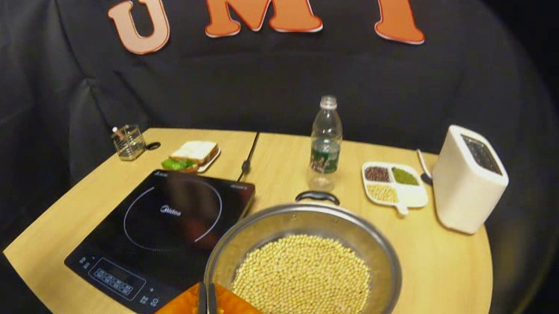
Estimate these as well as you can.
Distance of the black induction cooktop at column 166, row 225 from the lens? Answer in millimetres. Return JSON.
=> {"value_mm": 345}
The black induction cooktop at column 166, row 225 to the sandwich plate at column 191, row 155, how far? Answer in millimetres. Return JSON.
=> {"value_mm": 254}
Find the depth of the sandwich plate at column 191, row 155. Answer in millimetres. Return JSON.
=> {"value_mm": 557}
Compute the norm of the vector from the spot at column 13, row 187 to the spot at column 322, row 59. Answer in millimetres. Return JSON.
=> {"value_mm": 1232}
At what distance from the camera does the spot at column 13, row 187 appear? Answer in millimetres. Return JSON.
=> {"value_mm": 459}
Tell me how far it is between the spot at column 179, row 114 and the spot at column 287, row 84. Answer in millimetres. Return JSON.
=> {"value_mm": 424}
